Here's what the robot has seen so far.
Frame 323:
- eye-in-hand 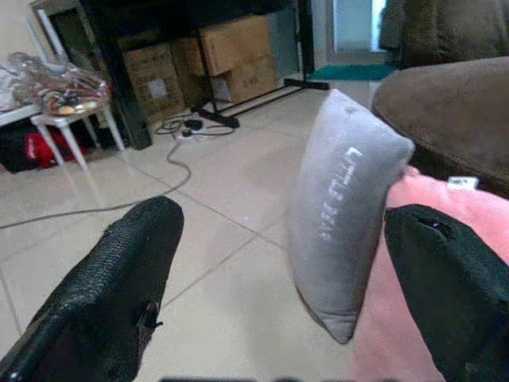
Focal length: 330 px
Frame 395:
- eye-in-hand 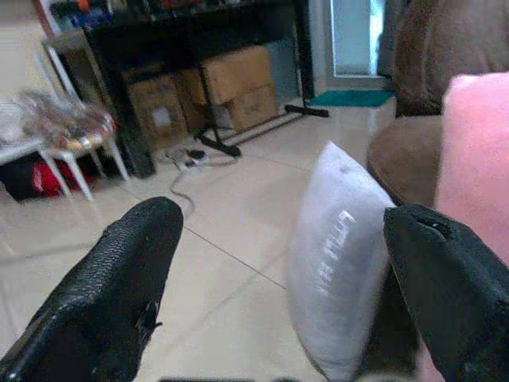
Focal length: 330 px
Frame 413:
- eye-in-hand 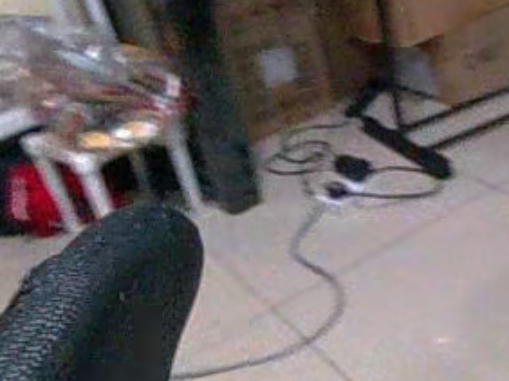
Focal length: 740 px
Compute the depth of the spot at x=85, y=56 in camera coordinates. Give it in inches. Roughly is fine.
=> 57
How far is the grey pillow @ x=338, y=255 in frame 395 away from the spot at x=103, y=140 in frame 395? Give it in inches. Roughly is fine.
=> 50
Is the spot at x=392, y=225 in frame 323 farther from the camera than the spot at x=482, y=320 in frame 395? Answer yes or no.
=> Yes.
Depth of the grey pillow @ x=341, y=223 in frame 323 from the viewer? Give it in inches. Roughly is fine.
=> 19
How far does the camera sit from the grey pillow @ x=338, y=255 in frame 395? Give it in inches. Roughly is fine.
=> 19
